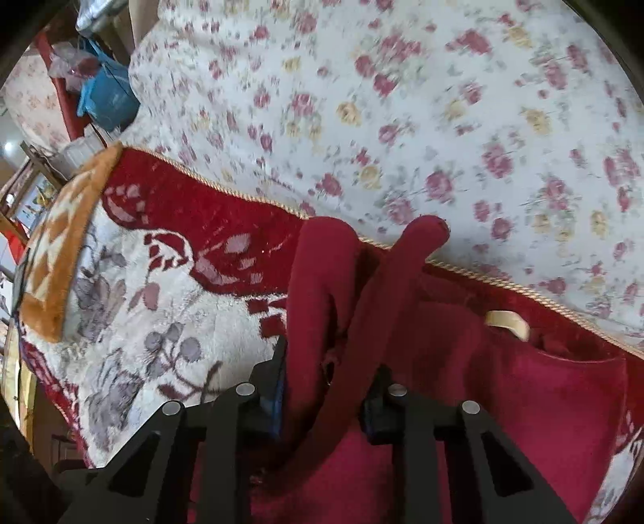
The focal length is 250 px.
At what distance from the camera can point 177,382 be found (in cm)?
18.8

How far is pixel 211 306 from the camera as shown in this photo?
0.231 m

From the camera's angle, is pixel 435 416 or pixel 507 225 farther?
pixel 507 225

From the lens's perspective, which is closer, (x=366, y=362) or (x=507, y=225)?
(x=366, y=362)

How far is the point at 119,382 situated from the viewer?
185mm

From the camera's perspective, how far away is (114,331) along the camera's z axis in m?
0.245

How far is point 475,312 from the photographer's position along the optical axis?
184 mm

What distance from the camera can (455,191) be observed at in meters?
0.179

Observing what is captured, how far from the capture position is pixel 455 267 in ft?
0.725

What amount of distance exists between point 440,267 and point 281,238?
0.175 meters

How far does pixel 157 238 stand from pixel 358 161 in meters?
0.308

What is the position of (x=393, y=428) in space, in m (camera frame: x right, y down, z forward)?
(0.024, 0.048, 0.066)

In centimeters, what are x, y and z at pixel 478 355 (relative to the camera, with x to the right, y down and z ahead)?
(11.6, 5.6, 14.5)

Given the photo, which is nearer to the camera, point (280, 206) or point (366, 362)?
point (366, 362)

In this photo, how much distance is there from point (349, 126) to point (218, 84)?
220mm

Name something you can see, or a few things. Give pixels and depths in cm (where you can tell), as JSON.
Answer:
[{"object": "white rose-print bedsheet", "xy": [442, 121], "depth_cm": 15.4}, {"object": "small dark-red knit garment", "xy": [482, 403]}]

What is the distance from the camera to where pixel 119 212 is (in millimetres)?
291
